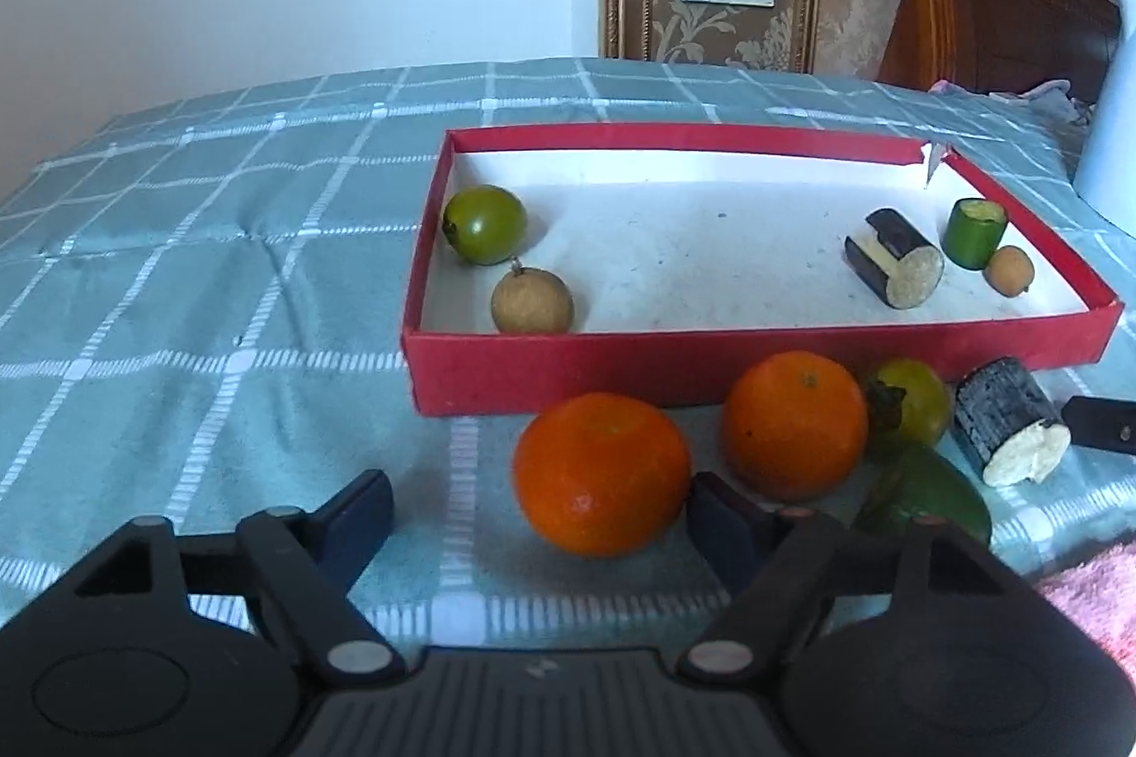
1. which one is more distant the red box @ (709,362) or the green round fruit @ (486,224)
The green round fruit, I'd say.
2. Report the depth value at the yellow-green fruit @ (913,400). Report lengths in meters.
Close to 0.158 m.
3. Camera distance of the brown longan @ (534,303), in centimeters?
I'd say 20.5 cm.
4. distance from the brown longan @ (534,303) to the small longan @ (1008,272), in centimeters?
Best guess: 23.8 cm.
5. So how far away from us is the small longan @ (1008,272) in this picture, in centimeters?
It's about 24.0 cm away.
